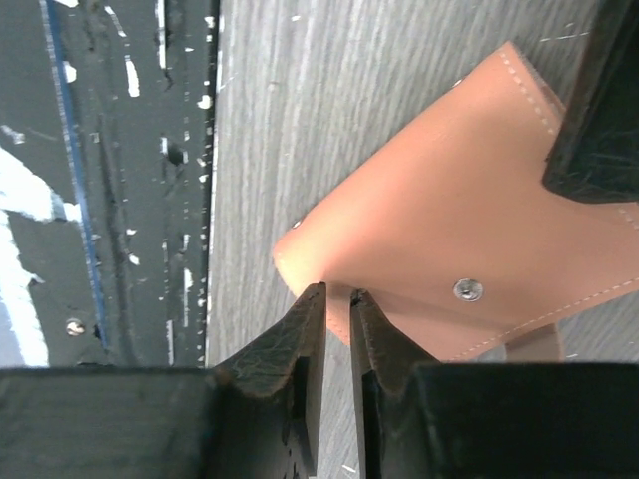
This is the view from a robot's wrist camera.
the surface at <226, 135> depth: 162mm
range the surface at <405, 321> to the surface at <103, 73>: 142mm
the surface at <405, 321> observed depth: 149mm
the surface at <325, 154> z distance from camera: 153mm
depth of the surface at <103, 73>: 163mm
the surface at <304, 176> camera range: 161mm
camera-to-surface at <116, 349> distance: 258mm
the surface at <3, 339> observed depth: 291mm
